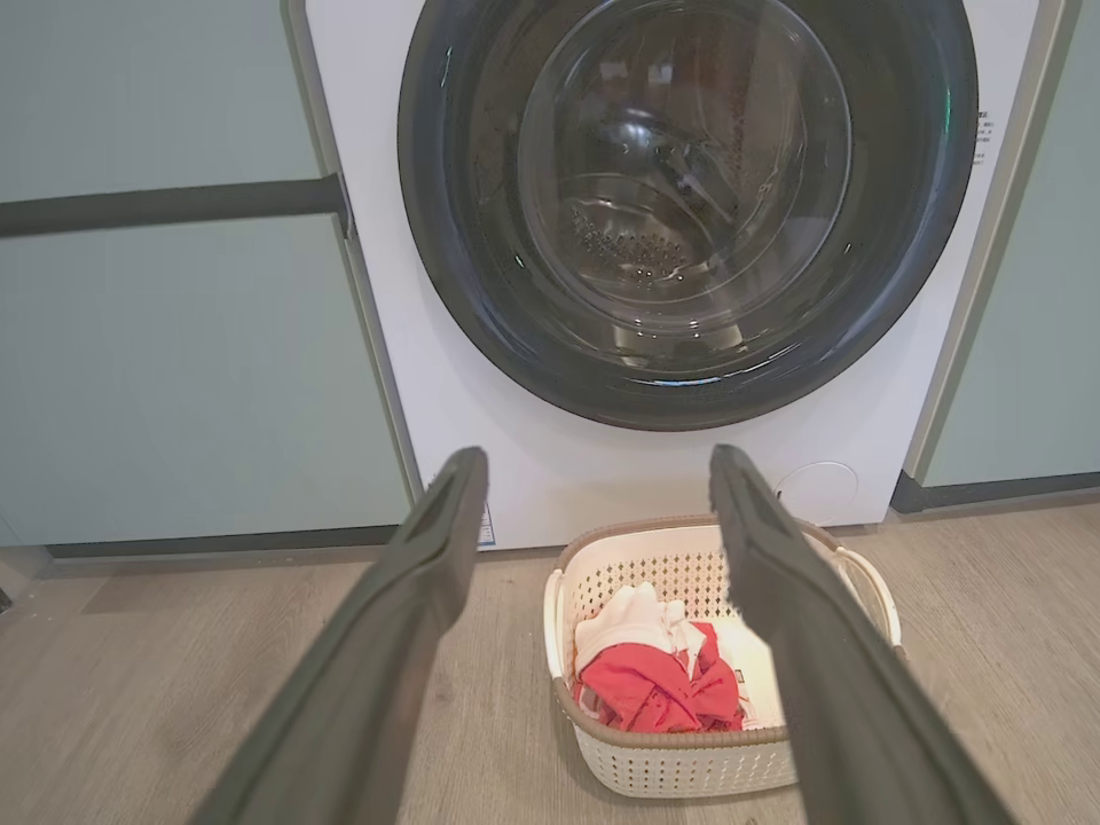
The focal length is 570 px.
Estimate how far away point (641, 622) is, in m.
0.537
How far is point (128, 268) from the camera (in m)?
0.520
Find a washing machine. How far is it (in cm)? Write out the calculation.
Pixel: (667, 181)
Opposite edges: (363, 274), (963, 274)
Size in the image = 963 - 363 = 600 px
True size: about 59.9 cm
Distance = focal length * true size / size in the image = 570 * 59.9 / 600 = 56.9 cm
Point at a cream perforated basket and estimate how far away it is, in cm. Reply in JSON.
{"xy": [667, 765], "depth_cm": 44.9}
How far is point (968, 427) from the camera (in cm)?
70.0
